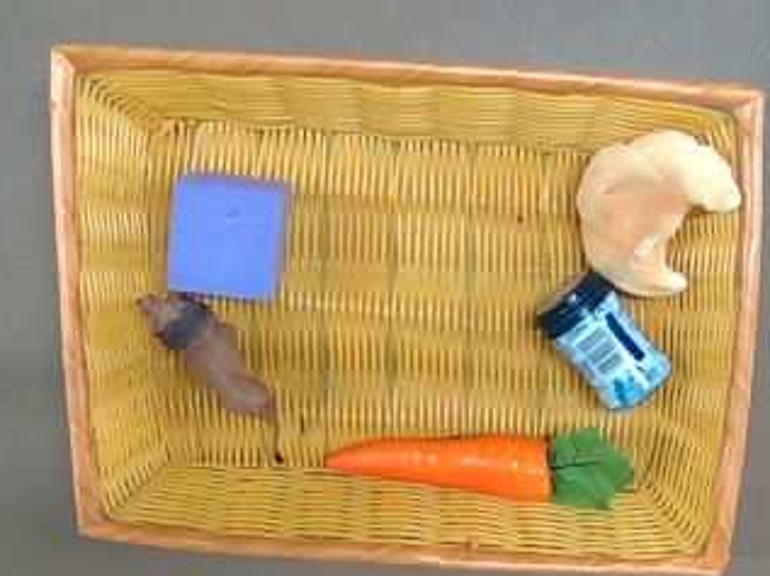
[request] What's the actual width across the yellow wicker tray? Tell me briefly.
[reply] The yellow wicker tray: about 39 cm.
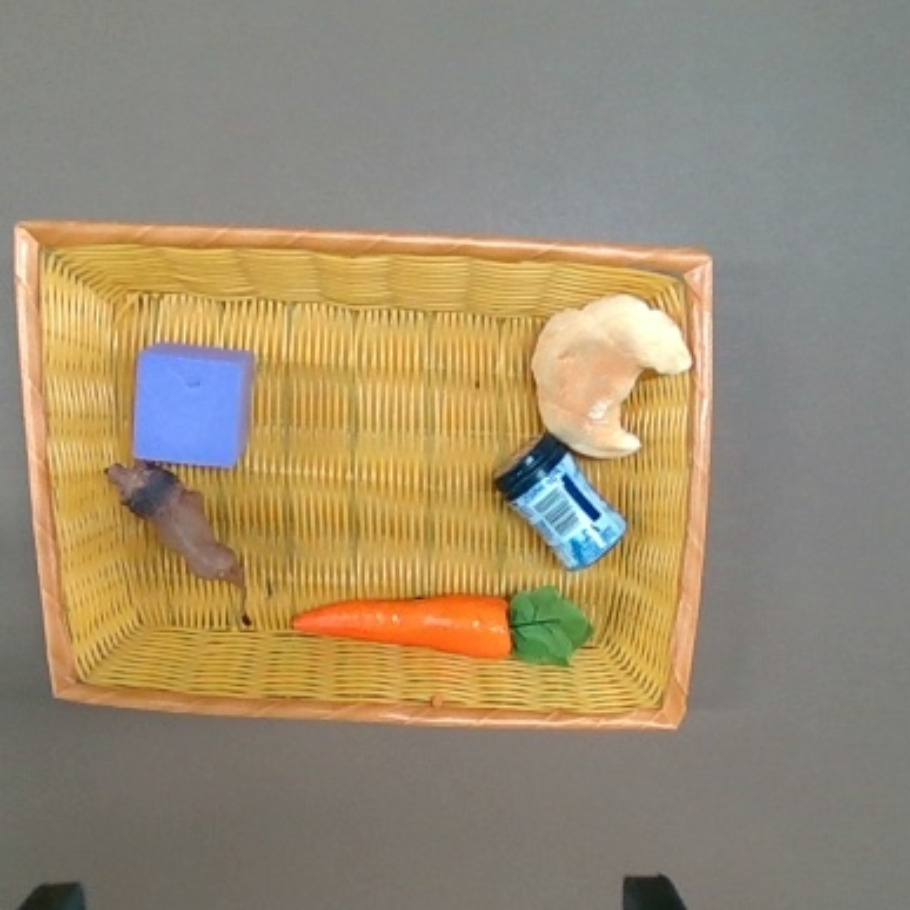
[request] What's the actual width across the yellow tray? Tell me briefly.
[reply] The yellow tray: about 28 cm.
